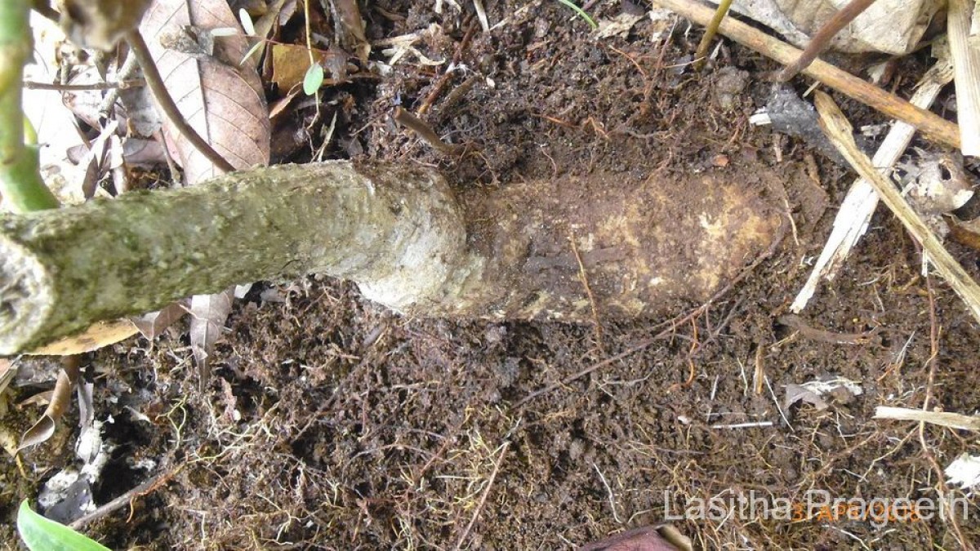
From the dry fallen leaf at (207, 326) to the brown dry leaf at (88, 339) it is 6 centimeters.
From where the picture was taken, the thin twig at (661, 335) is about 37 centimeters away.
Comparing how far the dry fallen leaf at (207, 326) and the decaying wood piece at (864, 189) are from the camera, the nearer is the decaying wood piece.
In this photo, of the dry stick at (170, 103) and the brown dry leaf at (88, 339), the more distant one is the brown dry leaf.
